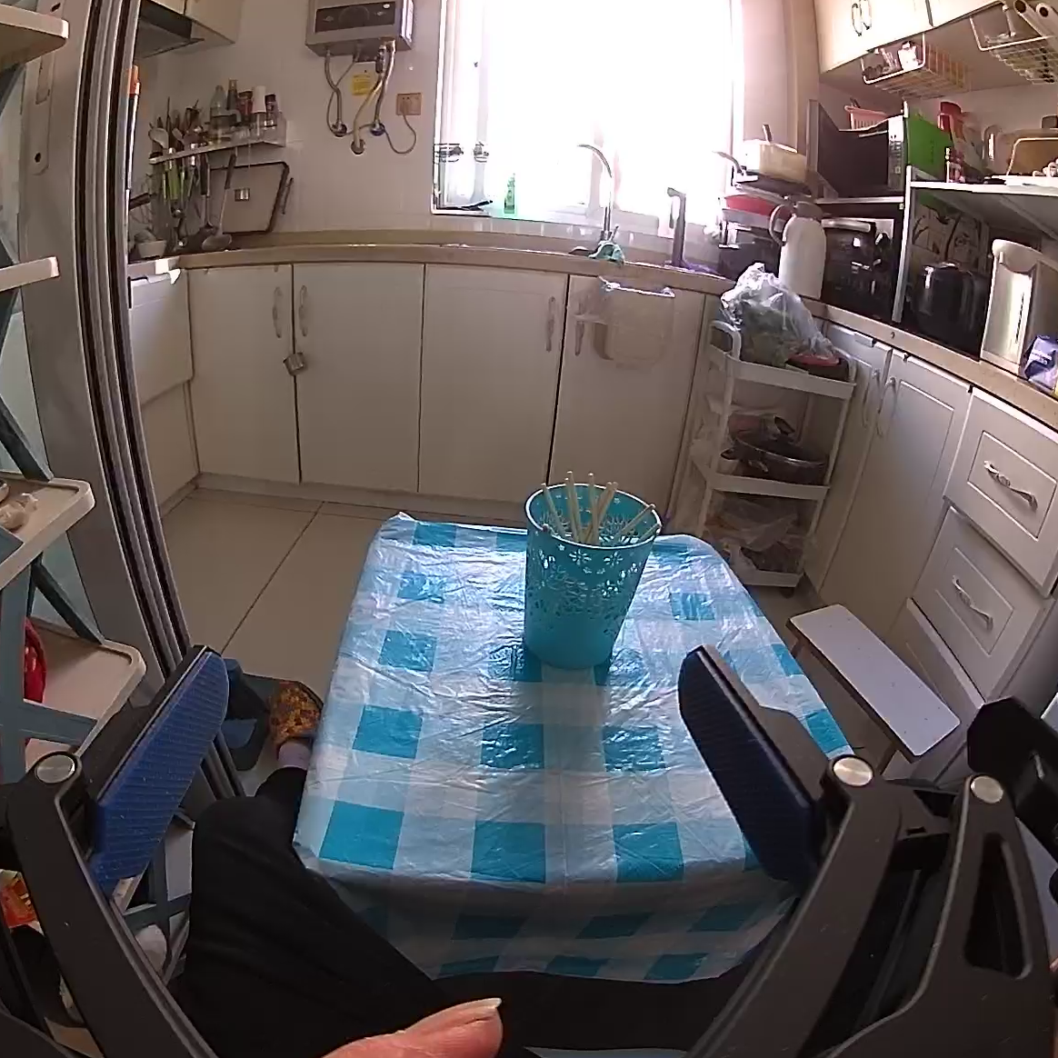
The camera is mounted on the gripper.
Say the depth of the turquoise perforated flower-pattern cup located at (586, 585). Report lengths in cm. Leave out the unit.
49.5

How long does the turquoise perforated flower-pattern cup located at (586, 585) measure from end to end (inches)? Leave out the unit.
7.6

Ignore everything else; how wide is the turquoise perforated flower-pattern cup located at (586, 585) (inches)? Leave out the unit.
4.5

